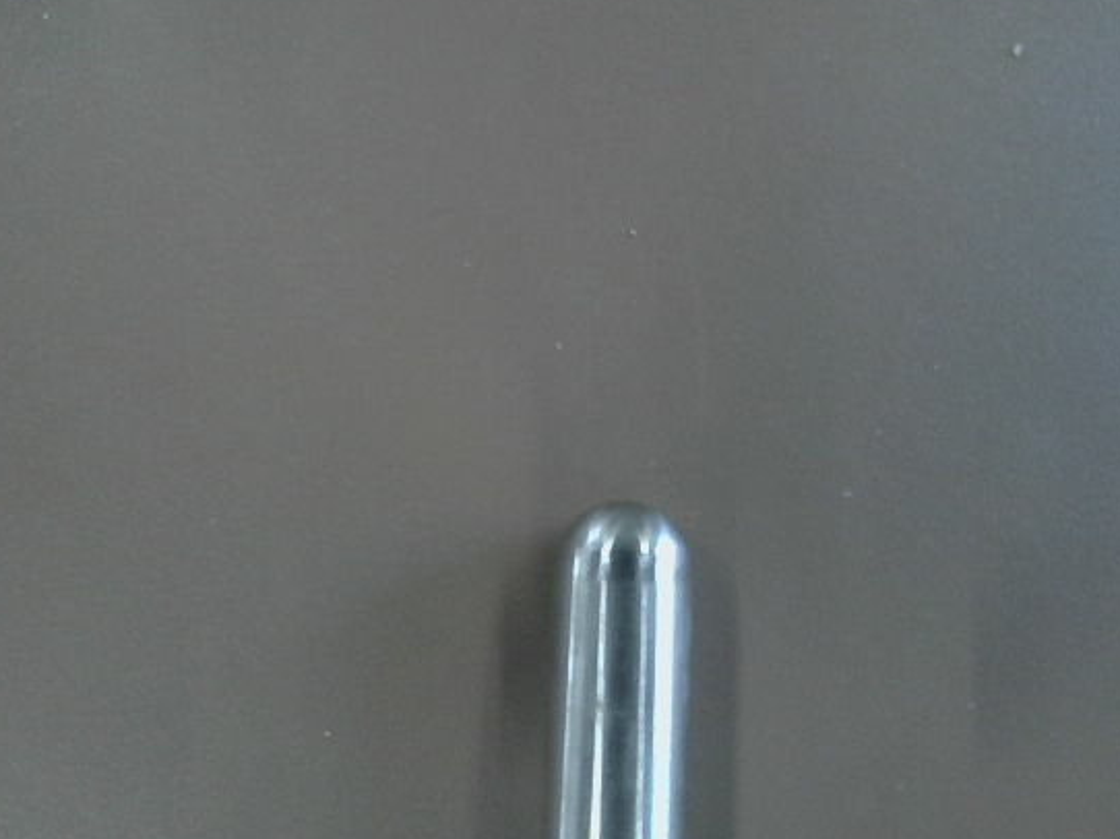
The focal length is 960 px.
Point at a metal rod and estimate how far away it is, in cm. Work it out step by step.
Pixel: (623, 666)
Endpoints: (558, 681), (686, 685)
Size in pixels = sqrt((686 - 558)**2 + (685 - 681)**2) = 128 px
Physical size ~ 2.2 cm
Depth = focal length * physical size / size in pixels = 960 * 2.2 / 128 = 16.5 cm
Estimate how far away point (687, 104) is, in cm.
19.3
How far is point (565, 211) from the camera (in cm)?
19.1
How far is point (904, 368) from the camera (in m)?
0.19
